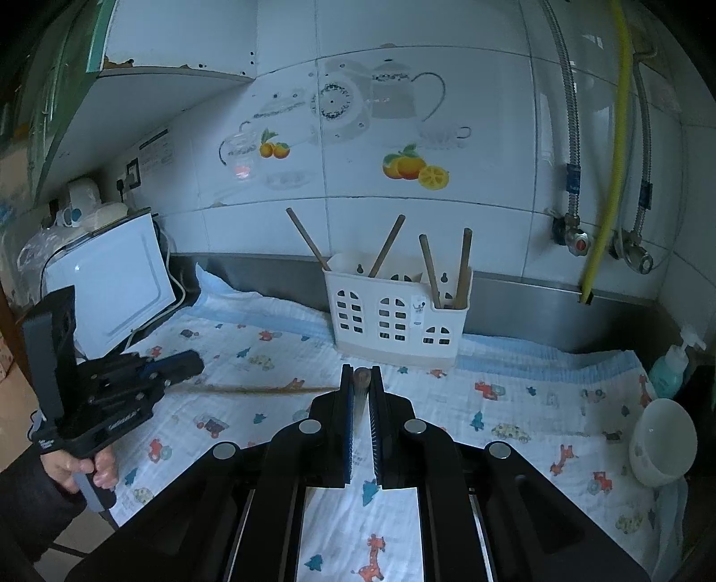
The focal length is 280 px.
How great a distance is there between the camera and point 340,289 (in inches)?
14.43

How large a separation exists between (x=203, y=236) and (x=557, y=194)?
71.2 cm

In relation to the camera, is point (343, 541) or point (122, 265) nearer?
point (343, 541)

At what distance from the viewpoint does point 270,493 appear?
5.1cm

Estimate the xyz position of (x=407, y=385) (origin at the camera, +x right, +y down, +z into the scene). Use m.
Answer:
(0.070, 0.110, 0.363)

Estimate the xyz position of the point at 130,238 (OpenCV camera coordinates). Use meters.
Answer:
(-0.506, -0.147, 0.447)

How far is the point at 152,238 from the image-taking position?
50.5 cm

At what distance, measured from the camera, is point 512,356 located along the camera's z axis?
388 mm

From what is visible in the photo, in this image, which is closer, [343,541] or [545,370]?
[343,541]

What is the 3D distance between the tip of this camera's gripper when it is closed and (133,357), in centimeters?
22.1

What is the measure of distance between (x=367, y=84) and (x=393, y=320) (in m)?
0.353

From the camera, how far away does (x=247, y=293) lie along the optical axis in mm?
543

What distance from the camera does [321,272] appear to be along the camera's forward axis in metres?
0.483

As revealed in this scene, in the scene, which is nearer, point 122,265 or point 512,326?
point 512,326

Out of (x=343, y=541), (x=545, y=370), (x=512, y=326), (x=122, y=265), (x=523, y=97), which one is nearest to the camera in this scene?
(x=343, y=541)

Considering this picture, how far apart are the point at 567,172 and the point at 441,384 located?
0.354 metres

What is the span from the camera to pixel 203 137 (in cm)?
43.4

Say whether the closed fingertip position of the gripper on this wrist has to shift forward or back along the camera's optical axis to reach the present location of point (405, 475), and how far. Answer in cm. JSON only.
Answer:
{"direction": "back", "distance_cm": 6.4}

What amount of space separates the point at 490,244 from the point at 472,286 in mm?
71

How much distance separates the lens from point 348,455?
0.237 feet

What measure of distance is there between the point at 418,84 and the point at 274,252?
1.318 ft

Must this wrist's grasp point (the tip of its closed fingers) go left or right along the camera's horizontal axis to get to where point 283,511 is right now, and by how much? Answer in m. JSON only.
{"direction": "left", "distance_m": 0.018}

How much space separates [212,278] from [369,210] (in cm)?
36.8

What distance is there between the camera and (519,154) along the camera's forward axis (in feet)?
0.977

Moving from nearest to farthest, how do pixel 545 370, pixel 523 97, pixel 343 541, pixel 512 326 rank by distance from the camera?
pixel 343 541, pixel 523 97, pixel 545 370, pixel 512 326

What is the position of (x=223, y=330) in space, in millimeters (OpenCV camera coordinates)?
(-264, 51, 496)

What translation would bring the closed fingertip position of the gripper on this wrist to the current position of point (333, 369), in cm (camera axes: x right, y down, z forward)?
(-3.6, 5.9, 27.1)
